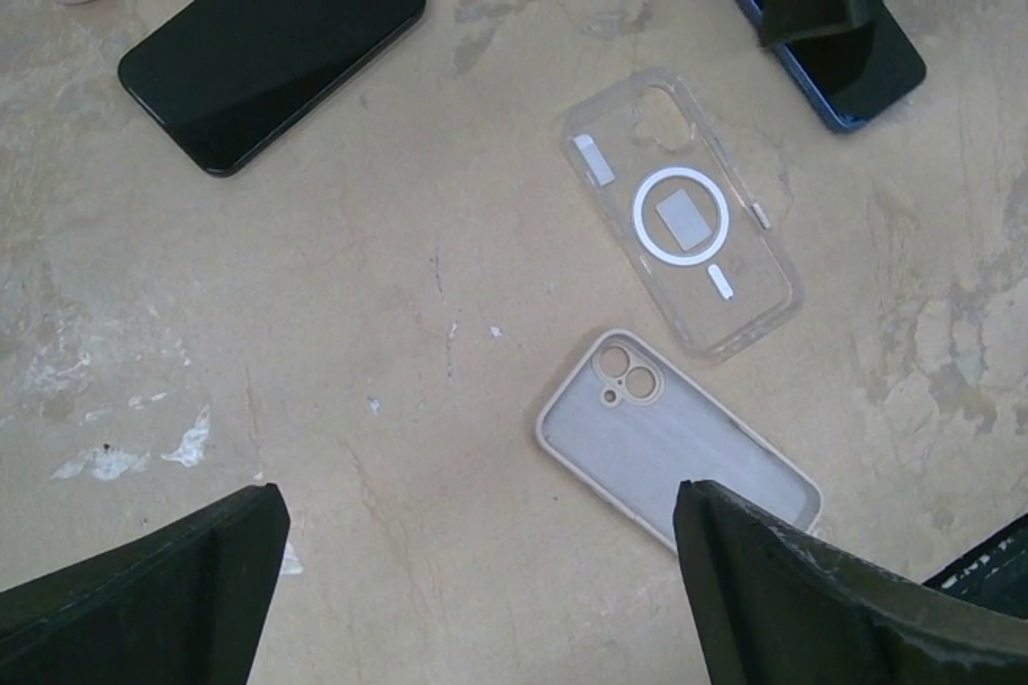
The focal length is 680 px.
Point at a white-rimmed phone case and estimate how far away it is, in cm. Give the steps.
Position in the image: (633, 430)
Opposite edges: (633, 520), (723, 407)
Size in pixels = sqrt((723 - 633)**2 + (520 - 407)**2) = 144 px
Physical size ~ 7.7 cm
Distance = focal length * physical size / size in pixels = 680 * 7.7 / 144 = 36.4 cm
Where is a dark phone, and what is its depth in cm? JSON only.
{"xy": [237, 66], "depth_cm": 32.9}
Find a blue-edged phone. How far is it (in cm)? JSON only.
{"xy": [856, 69], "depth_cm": 38.1}
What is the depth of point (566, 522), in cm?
34.1
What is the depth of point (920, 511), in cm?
37.3
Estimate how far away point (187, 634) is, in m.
0.102
